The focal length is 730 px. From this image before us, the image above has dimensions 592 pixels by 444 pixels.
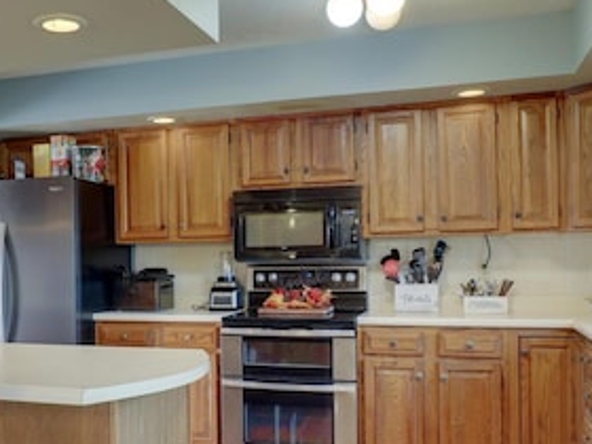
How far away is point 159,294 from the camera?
470 centimetres

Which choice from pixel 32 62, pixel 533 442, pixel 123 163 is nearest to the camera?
pixel 32 62

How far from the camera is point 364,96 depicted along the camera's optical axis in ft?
14.2

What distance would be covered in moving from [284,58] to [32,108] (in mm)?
1642

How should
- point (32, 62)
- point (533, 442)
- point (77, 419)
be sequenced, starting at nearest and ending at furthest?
point (77, 419) < point (32, 62) < point (533, 442)

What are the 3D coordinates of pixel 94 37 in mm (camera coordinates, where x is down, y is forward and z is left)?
(-705, 2766, 776)

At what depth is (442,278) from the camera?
4.74m

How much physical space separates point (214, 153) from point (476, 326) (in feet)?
6.14

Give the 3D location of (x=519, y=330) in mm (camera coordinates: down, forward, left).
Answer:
(580, 4095, -1115)

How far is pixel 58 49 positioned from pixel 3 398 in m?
1.61

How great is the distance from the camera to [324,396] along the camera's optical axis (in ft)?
13.6

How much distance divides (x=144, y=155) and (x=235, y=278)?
102 centimetres

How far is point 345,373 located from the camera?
4.16m

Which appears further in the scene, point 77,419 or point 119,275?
point 119,275

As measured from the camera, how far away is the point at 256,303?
4.83 metres

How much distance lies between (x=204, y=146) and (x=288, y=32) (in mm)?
1013

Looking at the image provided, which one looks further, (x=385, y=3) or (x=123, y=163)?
(x=123, y=163)

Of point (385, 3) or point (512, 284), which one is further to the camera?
point (512, 284)

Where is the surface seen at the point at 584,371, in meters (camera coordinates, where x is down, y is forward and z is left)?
(0.73, 3.81, -1.33)

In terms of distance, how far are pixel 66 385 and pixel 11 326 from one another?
2.72 m

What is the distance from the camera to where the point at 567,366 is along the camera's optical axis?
159 inches

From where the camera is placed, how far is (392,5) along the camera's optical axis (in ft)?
10.2

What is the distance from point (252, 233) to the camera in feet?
15.2
